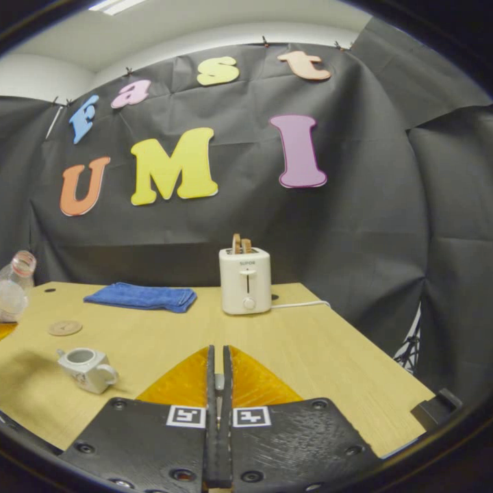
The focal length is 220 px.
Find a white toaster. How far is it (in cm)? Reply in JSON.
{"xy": [246, 274], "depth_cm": 51.3}
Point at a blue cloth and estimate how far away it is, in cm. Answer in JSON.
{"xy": [121, 295], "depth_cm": 64.9}
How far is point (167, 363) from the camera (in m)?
0.318
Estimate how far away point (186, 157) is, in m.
0.748
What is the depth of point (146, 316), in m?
0.532
